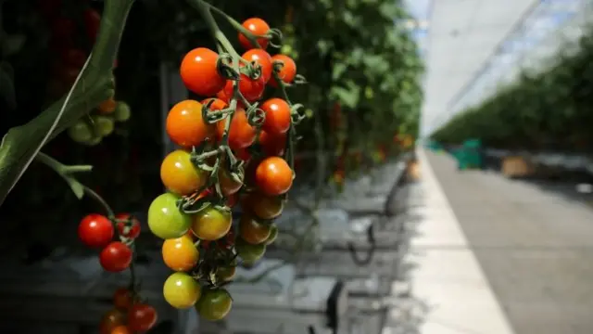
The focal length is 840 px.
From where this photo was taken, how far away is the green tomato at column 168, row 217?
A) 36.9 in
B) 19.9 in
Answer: B
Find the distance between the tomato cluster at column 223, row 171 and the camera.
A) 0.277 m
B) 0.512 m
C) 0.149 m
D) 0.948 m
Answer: B
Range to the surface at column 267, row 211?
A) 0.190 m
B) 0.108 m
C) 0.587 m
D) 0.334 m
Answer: C
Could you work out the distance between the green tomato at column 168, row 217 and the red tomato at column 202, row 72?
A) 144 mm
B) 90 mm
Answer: B
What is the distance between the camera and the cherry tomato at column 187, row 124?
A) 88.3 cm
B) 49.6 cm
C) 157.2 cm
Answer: B
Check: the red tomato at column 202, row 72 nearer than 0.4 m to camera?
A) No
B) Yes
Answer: A
